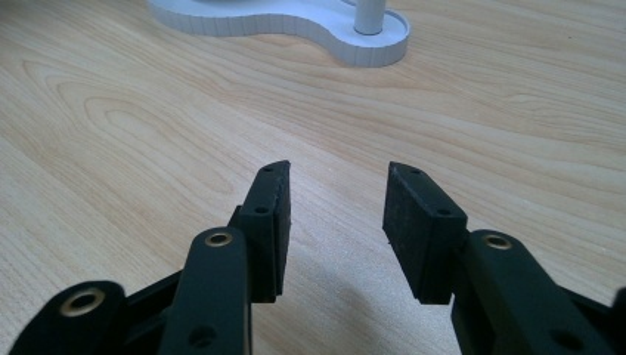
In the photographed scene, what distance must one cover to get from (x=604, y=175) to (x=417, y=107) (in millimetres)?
100

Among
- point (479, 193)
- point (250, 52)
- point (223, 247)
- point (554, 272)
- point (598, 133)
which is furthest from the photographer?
point (250, 52)

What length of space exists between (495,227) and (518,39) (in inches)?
7.03

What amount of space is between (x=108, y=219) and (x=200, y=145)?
0.057 m

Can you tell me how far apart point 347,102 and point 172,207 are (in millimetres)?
116

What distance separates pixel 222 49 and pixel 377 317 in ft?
0.675

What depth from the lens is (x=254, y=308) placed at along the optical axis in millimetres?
122

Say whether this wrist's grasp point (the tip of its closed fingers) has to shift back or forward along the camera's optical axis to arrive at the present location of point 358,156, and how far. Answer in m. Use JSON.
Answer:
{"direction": "forward", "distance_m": 0.058}

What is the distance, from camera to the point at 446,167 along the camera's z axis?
0.542 ft

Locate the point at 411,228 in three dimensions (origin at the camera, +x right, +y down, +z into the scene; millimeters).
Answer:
(26, 13, 84)

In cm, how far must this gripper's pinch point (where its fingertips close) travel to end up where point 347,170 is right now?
5.3

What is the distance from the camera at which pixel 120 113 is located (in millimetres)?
192

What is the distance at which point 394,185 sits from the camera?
0.094 m

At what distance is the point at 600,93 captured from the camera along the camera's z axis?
0.663 ft

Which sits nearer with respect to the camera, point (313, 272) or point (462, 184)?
point (313, 272)

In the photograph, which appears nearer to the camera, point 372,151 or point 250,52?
point 372,151

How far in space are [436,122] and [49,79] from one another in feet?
0.825

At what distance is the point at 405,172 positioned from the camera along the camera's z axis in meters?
0.094

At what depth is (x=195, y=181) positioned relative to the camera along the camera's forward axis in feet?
0.525

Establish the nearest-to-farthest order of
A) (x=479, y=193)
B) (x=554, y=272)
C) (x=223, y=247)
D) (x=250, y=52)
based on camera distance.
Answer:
(x=223, y=247) → (x=554, y=272) → (x=479, y=193) → (x=250, y=52)

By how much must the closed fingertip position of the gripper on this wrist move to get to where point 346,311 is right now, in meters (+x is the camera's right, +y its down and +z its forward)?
(0.004, 0.044, 0.009)

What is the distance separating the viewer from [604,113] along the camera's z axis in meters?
0.191

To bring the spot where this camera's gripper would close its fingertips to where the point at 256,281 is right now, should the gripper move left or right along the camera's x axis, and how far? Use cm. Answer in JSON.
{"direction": "left", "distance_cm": 2.2}

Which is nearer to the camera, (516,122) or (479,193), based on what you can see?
(479,193)

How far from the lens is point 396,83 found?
0.685 ft

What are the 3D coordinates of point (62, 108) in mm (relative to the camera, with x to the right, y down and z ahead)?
(-153, -42, 195)

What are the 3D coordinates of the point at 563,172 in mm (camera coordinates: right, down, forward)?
(129, -2, 163)
